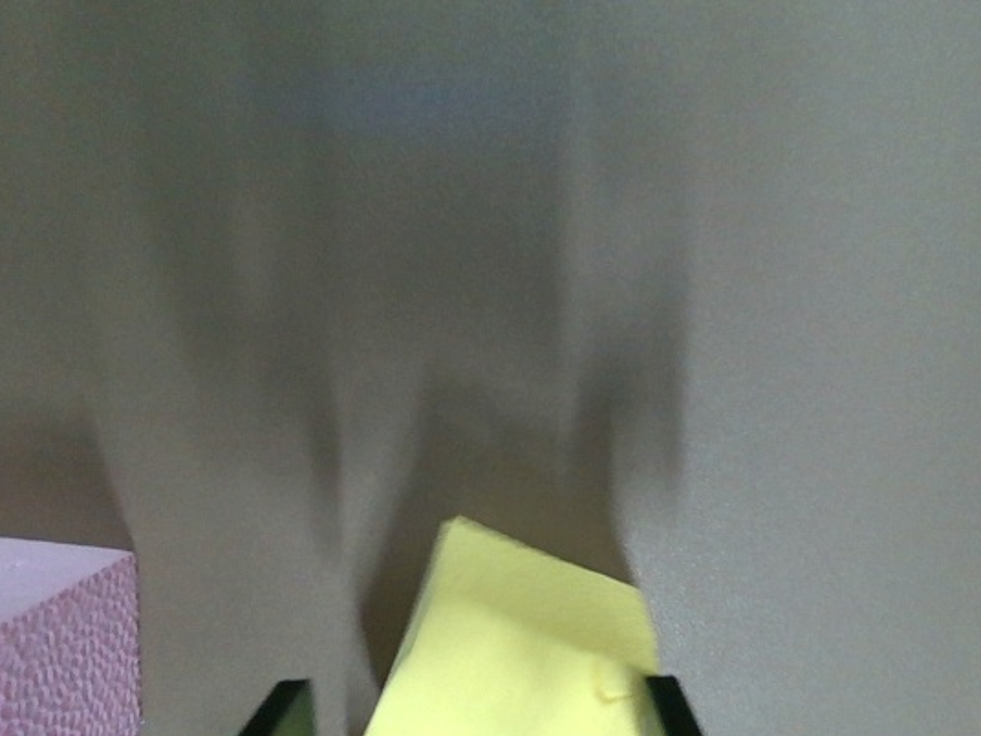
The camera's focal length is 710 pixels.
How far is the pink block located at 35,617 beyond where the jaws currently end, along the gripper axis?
0.5 inches
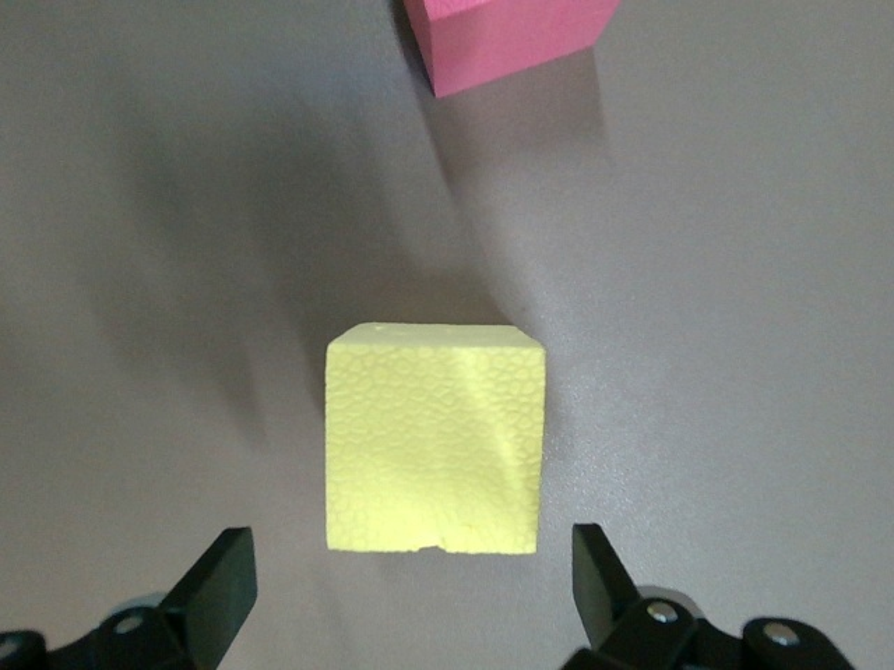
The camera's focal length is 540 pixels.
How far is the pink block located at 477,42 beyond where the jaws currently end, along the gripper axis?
0.5 inches
